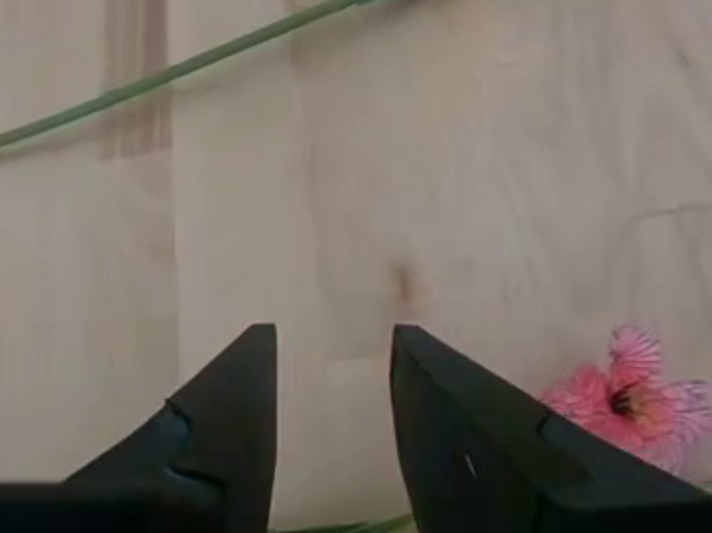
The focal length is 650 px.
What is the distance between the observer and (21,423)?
21.0cm

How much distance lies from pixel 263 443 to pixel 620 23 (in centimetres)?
19.3

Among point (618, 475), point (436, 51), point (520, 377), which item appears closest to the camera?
point (618, 475)

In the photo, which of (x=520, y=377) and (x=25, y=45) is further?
(x=25, y=45)

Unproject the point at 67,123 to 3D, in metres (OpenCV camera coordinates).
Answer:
(-0.106, -0.053, 0.225)

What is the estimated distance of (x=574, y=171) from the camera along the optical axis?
0.676 feet

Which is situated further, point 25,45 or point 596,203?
point 25,45

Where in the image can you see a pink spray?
(638,403)

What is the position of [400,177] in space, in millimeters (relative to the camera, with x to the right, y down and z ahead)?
(13, -29, 211)

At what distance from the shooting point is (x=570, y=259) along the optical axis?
0.662 ft

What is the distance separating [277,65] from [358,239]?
0.227 ft

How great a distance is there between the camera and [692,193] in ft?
0.661

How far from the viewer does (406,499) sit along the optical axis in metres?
0.194

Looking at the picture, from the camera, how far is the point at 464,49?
217 mm

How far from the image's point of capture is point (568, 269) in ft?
0.660

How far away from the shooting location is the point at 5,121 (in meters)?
0.231

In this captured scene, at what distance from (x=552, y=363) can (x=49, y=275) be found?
168 mm

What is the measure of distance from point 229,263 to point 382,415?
0.068 m
